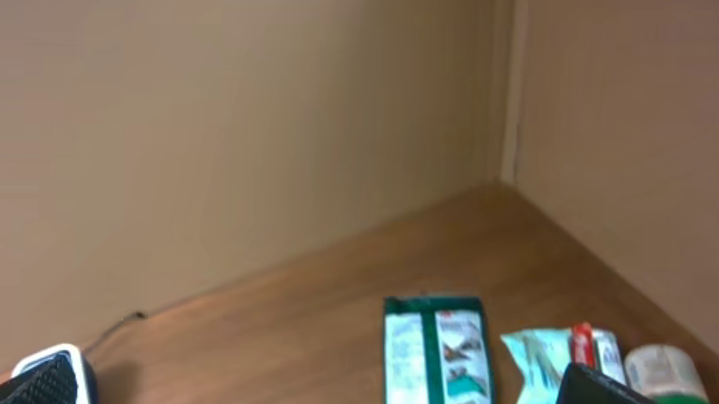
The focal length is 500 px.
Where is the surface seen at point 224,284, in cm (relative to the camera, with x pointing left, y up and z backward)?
(22.7, -13.8, -82.3)

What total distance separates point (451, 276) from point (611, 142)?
29.2 centimetres

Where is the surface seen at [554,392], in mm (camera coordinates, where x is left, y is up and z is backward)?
(-224, -221, -597)

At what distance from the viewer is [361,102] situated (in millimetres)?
745

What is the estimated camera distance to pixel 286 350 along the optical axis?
27.96 inches

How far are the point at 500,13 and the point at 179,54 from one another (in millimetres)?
474

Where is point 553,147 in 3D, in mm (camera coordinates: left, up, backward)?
(-302, 86, -814)

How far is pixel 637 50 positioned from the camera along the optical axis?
627mm

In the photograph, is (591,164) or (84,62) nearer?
(84,62)

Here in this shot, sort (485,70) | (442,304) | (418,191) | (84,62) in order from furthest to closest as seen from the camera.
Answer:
(418,191)
(485,70)
(442,304)
(84,62)

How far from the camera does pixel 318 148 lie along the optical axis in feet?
2.48

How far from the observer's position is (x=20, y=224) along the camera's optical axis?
2.033 feet

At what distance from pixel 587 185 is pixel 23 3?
2.521 feet

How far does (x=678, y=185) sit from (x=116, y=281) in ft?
2.53

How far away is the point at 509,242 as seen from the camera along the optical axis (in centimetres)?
82.7

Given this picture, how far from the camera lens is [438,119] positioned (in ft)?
2.71

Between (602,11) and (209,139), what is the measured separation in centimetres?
53.4

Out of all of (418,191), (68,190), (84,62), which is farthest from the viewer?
(418,191)

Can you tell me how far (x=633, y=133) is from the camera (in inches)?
26.39

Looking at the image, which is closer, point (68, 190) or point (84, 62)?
point (84, 62)

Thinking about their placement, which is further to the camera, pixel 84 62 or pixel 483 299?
pixel 483 299

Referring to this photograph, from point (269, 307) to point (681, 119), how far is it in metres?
0.60

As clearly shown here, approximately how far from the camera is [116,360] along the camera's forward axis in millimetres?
728
